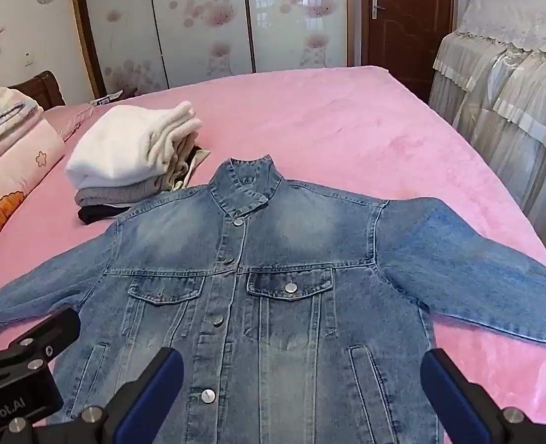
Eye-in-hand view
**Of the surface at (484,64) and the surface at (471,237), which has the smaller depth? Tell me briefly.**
The surface at (471,237) sits closer.

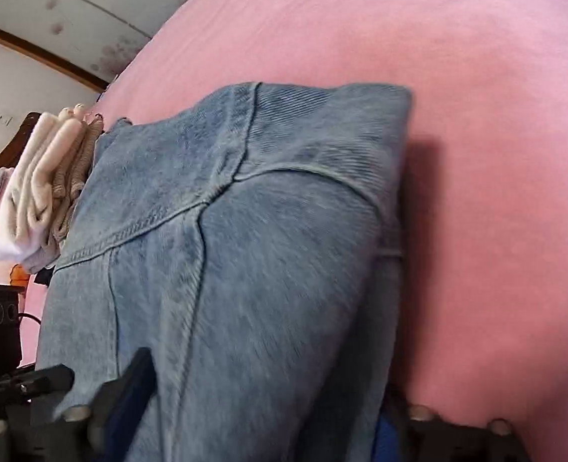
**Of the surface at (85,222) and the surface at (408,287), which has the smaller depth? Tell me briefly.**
The surface at (408,287) sits closer.

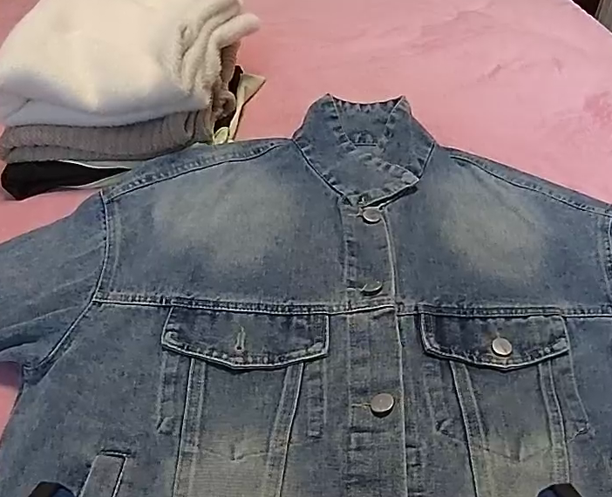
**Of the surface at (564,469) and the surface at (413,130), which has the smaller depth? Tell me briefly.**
The surface at (564,469) sits closer.

